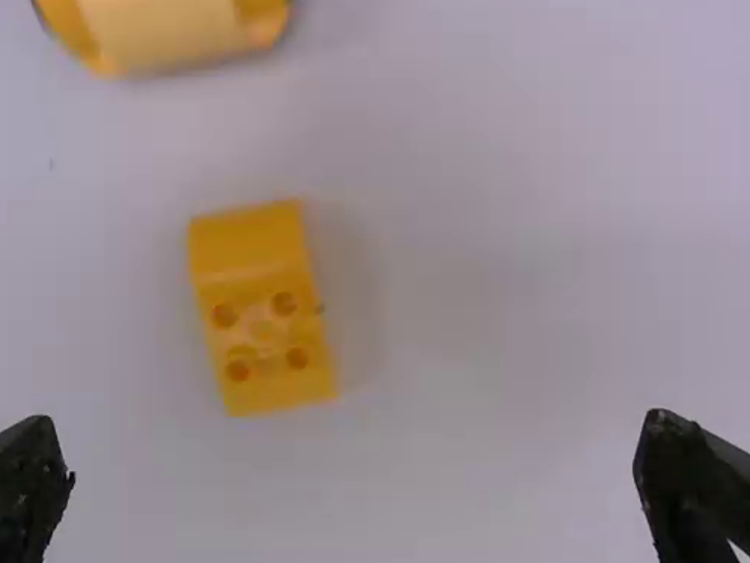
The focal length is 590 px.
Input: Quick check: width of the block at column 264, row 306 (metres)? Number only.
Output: 0.03
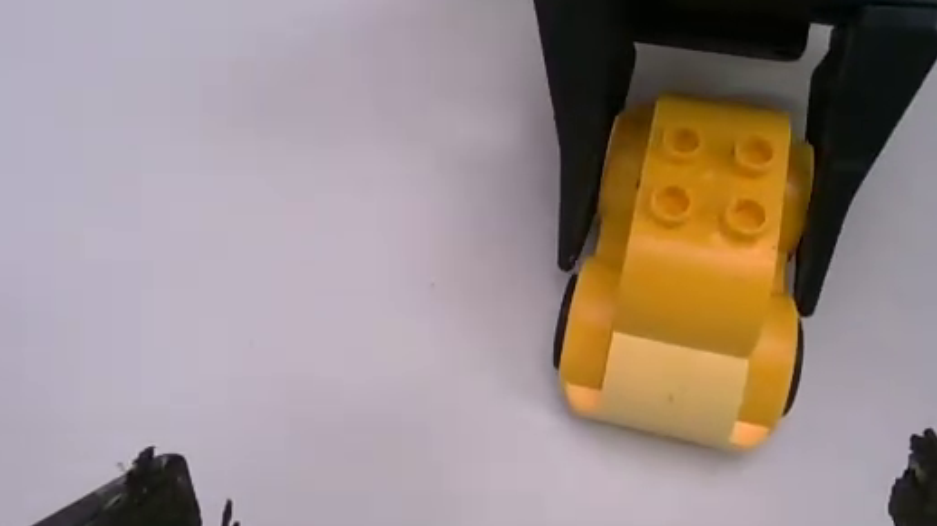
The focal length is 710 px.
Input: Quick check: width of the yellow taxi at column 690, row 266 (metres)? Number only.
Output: 0.05
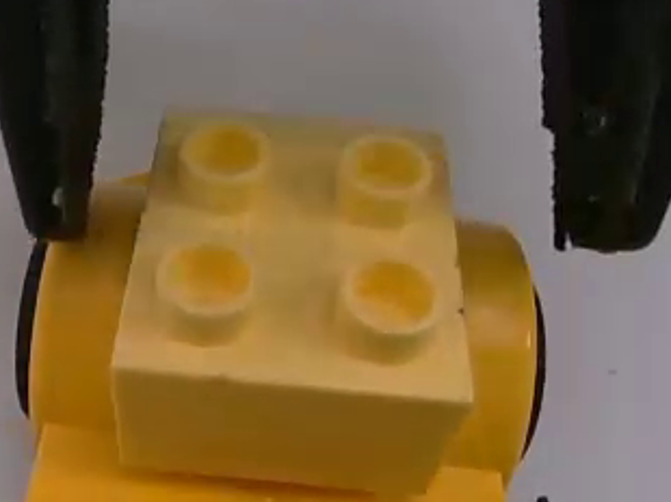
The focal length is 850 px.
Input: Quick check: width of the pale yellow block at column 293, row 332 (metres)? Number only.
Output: 0.03
